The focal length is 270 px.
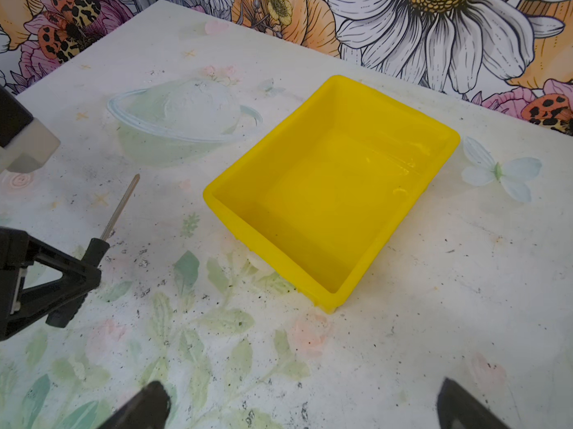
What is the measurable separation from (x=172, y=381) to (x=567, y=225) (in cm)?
48.0

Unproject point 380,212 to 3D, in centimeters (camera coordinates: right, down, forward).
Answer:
(11.8, -0.1, 33.6)

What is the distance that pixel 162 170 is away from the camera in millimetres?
405

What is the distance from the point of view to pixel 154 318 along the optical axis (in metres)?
0.304

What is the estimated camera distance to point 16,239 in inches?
6.81

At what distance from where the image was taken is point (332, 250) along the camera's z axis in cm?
31.7

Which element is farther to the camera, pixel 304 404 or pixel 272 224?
pixel 272 224

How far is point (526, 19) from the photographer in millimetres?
352

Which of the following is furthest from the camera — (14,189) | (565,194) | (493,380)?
(14,189)

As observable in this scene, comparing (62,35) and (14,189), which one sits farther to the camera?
(62,35)

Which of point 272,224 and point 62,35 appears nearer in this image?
point 272,224

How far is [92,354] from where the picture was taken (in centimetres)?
29.2

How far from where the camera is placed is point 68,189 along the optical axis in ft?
1.326

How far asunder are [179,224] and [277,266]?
0.176m

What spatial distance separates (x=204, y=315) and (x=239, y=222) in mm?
112

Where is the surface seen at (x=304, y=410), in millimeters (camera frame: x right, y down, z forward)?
(17, 174, 246)

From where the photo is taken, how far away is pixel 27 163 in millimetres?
197

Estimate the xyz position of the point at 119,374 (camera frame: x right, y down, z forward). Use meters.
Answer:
(-0.171, 0.154, 0.280)

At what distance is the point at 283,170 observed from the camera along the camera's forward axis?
0.368 meters

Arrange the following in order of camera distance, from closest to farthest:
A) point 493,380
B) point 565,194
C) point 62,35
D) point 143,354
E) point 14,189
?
point 493,380
point 143,354
point 565,194
point 14,189
point 62,35

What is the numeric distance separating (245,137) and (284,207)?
13.5 centimetres

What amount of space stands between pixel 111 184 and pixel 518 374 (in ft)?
1.725

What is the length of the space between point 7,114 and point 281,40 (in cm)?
46.3
